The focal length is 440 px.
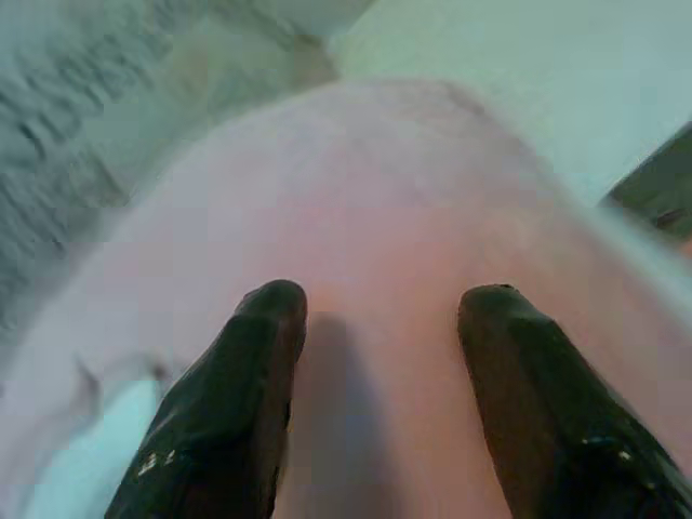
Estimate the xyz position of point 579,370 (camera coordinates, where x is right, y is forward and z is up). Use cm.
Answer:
(3.5, 6.6, -1.7)

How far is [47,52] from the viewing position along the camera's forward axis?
38.3 centimetres

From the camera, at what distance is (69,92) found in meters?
0.364

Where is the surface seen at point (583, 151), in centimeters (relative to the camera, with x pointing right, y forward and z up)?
(14.5, 27.1, 6.8)

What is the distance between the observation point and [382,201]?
149 millimetres

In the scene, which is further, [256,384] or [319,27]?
[319,27]

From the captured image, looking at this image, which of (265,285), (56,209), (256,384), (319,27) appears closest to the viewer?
(256,384)

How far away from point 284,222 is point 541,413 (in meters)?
0.109

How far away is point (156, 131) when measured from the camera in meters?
0.395

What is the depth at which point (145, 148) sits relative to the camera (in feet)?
1.214

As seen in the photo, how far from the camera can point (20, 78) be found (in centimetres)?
34.2

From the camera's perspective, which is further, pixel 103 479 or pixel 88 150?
pixel 88 150

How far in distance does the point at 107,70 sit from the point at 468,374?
0.458 m

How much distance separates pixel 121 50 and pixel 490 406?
0.514 metres

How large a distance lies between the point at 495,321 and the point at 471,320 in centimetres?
1.2

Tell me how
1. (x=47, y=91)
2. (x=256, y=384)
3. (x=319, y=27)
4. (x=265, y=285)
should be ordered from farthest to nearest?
(x=319, y=27)
(x=47, y=91)
(x=265, y=285)
(x=256, y=384)

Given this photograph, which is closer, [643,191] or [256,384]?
[256,384]

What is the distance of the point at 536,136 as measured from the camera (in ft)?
1.020

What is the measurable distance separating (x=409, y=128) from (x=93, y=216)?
222 mm

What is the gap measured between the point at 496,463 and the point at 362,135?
0.152 meters

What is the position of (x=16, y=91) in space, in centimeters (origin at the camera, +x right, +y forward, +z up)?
(-25.4, 33.1, 13.0)

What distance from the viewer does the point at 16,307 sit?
23.1cm

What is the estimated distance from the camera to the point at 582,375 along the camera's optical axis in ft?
0.213
